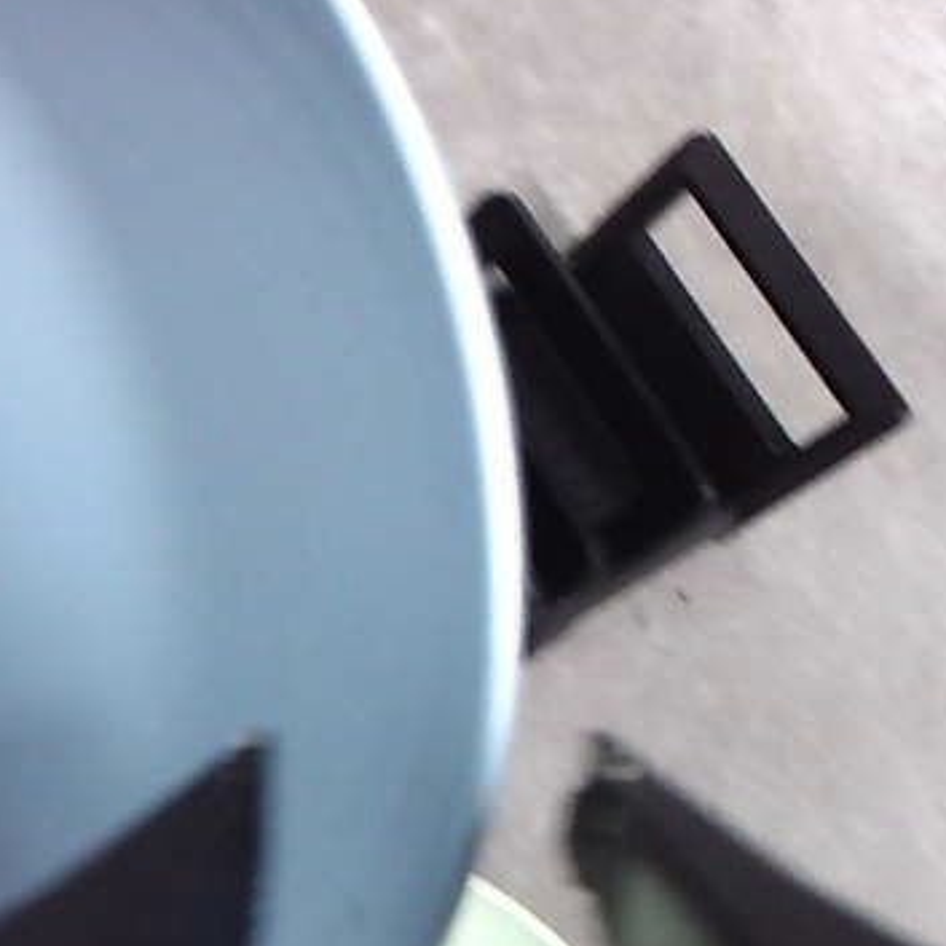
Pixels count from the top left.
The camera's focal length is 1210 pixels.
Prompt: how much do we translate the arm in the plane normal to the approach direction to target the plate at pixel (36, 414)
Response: Adjust 5.5 centimetres to the left and 2.7 centimetres up.

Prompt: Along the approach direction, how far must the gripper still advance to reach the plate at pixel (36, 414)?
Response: I'd say 5.2 centimetres.

